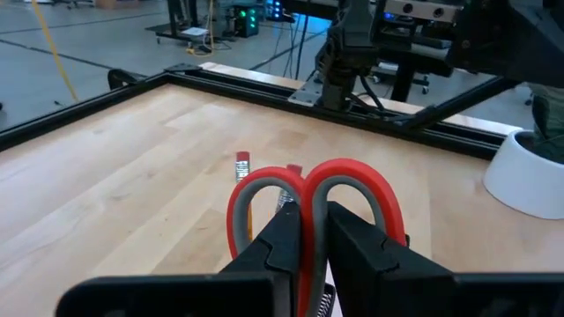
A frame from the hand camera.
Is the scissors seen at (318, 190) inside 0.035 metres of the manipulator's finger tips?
yes
